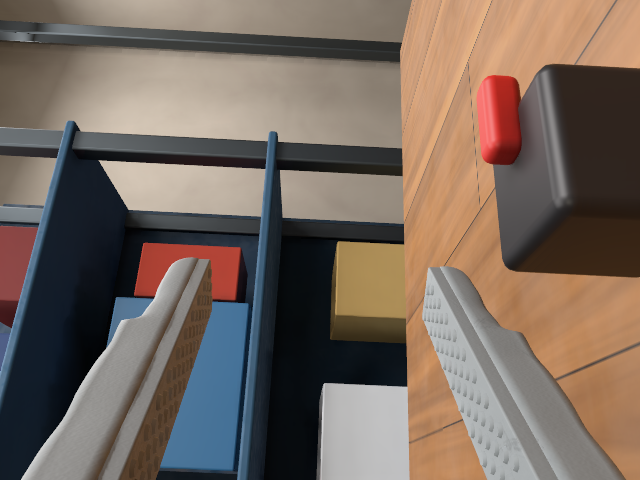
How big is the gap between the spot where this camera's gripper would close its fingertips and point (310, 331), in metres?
1.736

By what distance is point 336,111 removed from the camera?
2859 millimetres

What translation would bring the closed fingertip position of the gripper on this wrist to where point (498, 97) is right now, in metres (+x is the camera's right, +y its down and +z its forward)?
(0.046, -0.051, -0.022)

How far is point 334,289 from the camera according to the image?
1.638 m

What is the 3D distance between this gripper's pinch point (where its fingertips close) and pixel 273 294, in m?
1.567

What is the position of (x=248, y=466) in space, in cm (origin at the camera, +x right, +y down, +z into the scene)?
(-15.2, 48.1, 120.8)

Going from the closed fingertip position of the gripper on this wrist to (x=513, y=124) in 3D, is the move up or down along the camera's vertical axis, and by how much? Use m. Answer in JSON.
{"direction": "up", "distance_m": 0.043}

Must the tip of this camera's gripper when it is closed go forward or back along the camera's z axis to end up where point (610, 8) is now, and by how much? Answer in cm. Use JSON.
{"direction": "forward", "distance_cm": 7.8}

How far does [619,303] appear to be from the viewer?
226mm

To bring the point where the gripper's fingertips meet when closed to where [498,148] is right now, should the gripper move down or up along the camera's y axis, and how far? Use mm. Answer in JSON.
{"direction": "up", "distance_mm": 37}

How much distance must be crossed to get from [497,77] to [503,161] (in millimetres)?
23

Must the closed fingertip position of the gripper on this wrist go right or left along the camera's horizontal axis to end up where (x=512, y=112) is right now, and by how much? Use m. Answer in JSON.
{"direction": "right", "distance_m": 0.049}

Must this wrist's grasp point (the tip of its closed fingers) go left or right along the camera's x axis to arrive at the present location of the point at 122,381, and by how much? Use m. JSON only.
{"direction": "left", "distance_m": 0.036}

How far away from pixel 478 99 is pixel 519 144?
2.0cm

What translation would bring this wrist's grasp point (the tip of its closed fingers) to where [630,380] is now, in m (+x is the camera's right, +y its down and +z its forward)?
(0.118, 0.039, 0.049)

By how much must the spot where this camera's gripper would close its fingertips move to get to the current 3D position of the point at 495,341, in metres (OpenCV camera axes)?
(0.039, 0.008, -0.043)

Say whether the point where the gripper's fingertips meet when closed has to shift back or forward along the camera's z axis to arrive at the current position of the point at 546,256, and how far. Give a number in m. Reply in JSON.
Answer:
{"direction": "back", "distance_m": 0.028}

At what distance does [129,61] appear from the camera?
2.941 m

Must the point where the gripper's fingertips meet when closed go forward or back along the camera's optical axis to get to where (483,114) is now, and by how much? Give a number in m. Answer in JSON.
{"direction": "back", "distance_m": 0.021}
